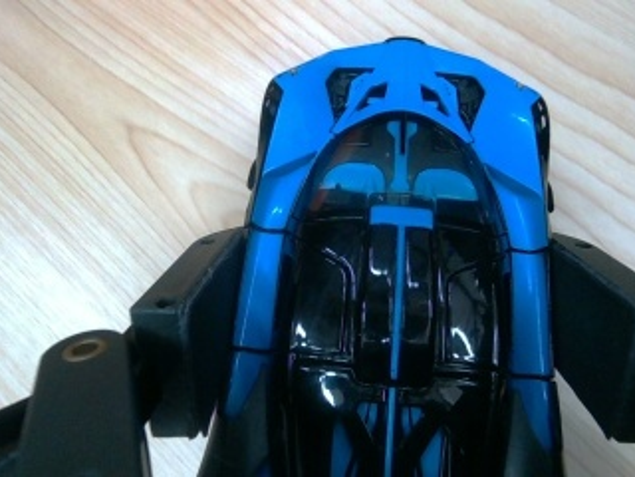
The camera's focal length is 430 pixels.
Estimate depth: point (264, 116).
9.3 cm

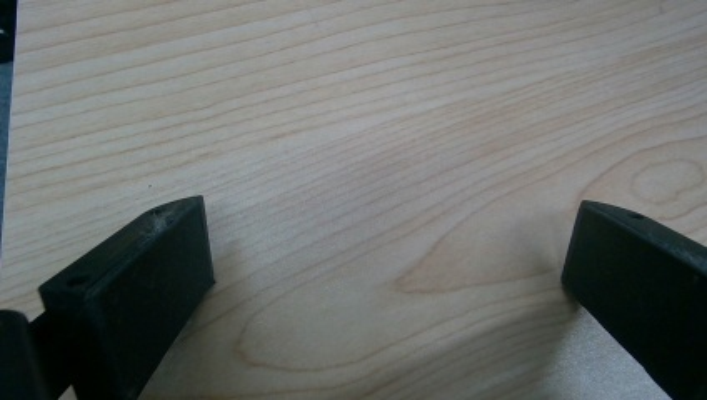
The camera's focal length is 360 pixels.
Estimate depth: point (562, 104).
12.0 cm

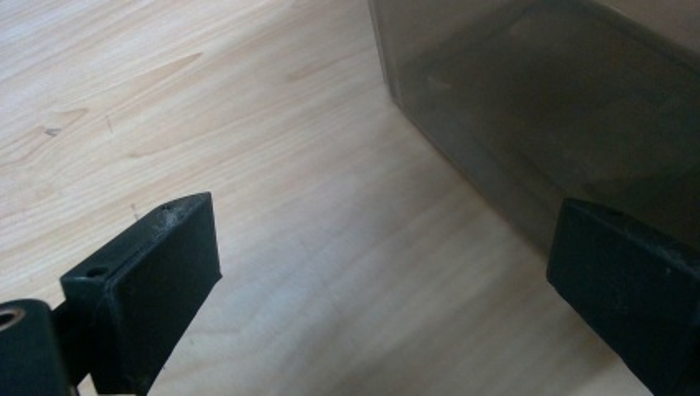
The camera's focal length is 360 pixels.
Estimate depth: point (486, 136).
14.1 cm

